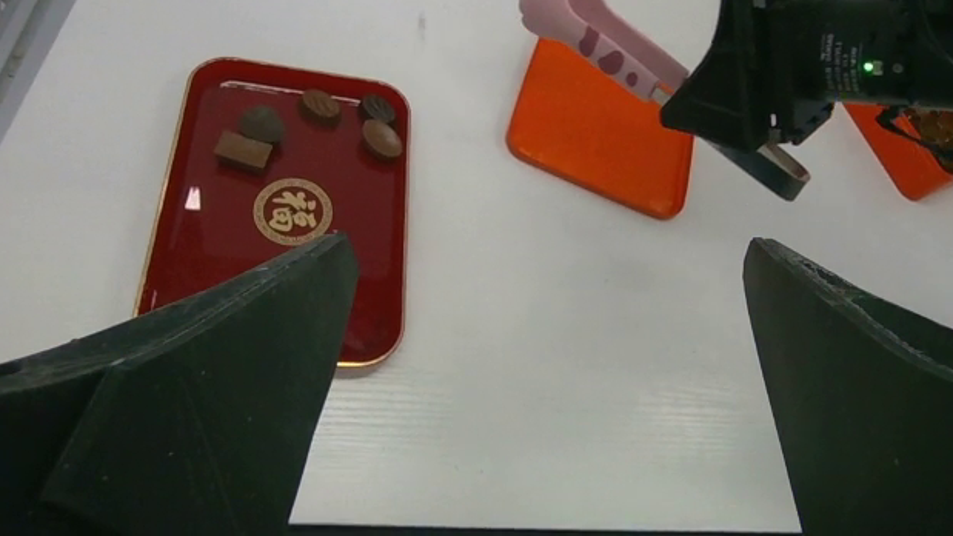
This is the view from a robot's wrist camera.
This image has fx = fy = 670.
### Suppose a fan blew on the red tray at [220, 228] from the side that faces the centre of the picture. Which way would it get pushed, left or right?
Left

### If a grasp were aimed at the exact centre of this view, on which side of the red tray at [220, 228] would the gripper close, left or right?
Right

